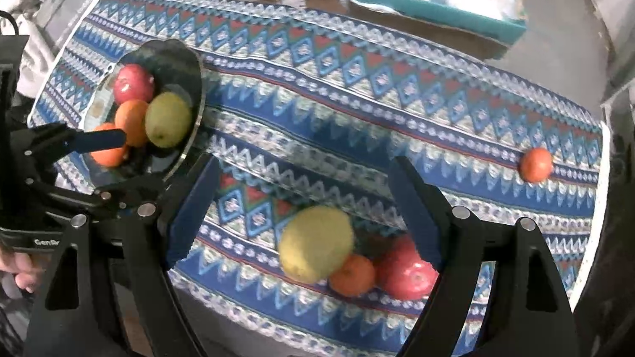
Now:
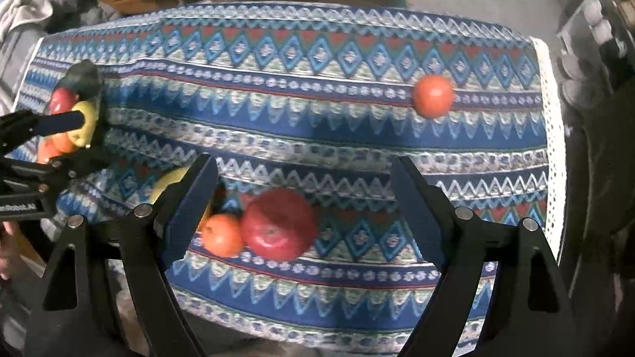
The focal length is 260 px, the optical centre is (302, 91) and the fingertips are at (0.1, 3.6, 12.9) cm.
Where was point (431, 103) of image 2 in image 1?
[537, 173]
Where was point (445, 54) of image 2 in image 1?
[546, 127]
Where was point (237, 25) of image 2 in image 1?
[383, 53]
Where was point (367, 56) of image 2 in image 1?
[493, 117]
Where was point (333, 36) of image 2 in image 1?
[471, 91]
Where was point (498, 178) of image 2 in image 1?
[558, 238]
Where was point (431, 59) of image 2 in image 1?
[536, 130]
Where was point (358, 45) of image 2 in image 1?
[488, 105]
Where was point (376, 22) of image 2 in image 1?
[506, 86]
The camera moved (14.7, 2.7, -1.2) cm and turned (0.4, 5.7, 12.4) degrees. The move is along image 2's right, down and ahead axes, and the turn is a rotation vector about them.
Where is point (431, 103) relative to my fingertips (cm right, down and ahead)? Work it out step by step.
Match in image 1: (537, 173)
Lens distortion: too large to triangulate
Depth ≈ 24.7 cm
Right of the camera ≈ 13.4 cm
Down from the camera ≈ 1.2 cm
Offset = (right, down, depth) - fingertips = (13.4, 1.2, 24.7) - (0.1, 3.6, 12.9) = (13.3, -2.4, 11.8) cm
Between the fingers? no
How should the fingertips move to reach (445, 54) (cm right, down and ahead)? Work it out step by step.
Match in image 1: (546, 127)
Lens distortion: too large to triangulate
Depth ≈ 29.2 cm
Right of the camera ≈ 18.2 cm
Down from the camera ≈ -4.7 cm
Offset = (right, down, depth) - fingertips = (18.2, -4.7, 29.2) - (0.1, 3.6, 12.9) = (18.1, -8.3, 16.3) cm
Between the fingers? no
